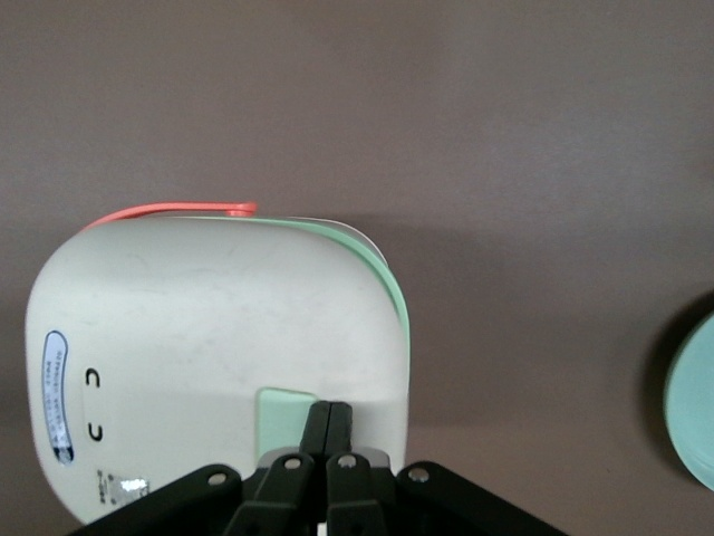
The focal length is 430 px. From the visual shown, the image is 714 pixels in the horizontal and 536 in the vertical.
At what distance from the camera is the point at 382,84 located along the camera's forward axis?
0.353 meters

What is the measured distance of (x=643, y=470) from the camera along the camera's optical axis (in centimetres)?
39.2

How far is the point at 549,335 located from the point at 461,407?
101 mm

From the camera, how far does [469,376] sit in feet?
1.266

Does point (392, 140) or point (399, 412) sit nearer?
point (399, 412)

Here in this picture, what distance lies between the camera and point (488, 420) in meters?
0.391

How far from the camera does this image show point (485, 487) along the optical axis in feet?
1.313

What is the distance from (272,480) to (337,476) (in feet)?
0.050

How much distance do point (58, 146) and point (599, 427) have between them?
0.541 meters

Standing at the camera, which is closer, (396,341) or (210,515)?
(210,515)

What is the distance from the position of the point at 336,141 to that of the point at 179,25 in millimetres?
161

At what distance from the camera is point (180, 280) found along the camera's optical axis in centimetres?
16.2

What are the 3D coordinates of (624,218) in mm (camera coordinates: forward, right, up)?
(362, 222, 43)

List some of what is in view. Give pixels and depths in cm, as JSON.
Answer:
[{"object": "pale green button", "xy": [285, 409], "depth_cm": 16.1}]

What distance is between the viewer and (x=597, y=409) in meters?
0.386

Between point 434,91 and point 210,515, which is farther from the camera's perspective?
point 434,91

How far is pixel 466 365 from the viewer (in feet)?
1.262

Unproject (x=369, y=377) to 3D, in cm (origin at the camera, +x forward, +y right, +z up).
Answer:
(15.8, 0.3, -4.0)
